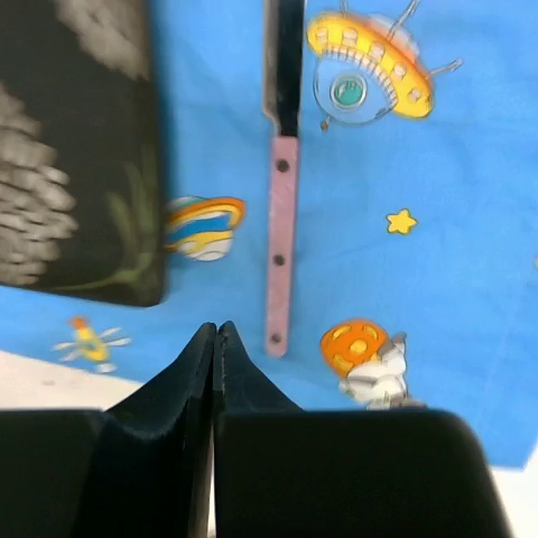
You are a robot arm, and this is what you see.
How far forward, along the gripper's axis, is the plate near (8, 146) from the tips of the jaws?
About 0.126 m.
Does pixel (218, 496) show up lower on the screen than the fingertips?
Yes.
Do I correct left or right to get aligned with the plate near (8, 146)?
Left, I think.
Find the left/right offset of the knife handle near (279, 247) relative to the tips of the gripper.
Something like 0.028 m to the right.
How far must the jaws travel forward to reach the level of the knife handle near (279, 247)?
Still 0.069 m.
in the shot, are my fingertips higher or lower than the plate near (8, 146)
The fingertips are lower in the shot.
